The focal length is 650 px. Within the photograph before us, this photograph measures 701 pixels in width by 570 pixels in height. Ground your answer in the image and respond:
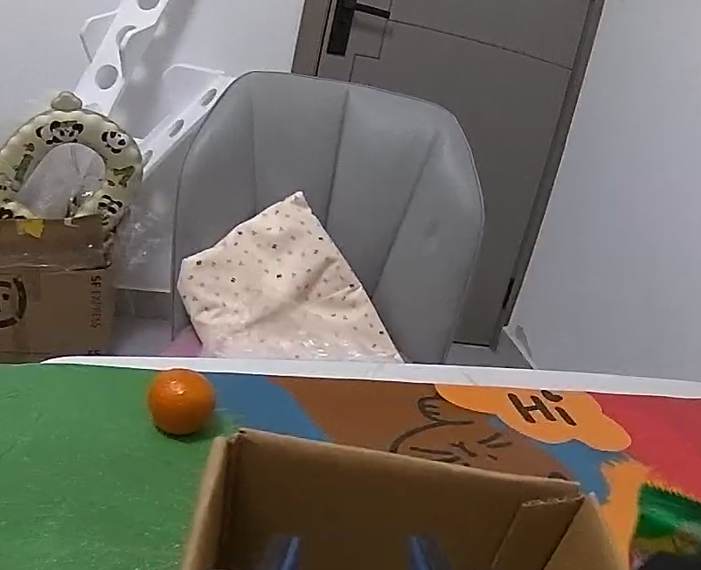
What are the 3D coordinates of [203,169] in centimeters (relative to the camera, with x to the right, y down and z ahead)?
(-21.6, -17.6, 94.5)

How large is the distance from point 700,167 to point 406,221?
84.2 centimetres

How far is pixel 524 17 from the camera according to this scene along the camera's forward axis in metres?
1.843

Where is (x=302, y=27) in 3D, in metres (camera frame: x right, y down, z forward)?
(-0.133, -0.735, 1.747)

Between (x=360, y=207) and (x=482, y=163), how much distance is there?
108.2 cm

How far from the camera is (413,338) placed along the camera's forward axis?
1.027 metres

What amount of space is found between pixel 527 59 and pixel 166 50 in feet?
3.501

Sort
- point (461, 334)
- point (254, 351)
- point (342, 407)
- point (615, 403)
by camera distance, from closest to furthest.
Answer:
point (342, 407)
point (615, 403)
point (254, 351)
point (461, 334)

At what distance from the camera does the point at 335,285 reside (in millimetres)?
1004

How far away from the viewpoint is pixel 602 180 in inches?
70.51

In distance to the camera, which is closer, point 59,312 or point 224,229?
point 224,229

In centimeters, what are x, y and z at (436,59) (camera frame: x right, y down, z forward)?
(25.1, -68.2, 186.1)

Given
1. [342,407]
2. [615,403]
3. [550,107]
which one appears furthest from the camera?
[550,107]

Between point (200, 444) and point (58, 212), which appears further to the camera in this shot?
point (58, 212)

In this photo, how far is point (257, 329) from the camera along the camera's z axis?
94.5 centimetres

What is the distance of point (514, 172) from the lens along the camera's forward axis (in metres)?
2.057

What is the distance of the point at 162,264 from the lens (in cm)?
186.5

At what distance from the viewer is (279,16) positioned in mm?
1730

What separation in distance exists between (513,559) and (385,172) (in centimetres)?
83.4

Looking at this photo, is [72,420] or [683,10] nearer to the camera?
[72,420]

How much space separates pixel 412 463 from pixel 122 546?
165 mm

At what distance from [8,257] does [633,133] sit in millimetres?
1679

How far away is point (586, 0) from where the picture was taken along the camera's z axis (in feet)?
6.055
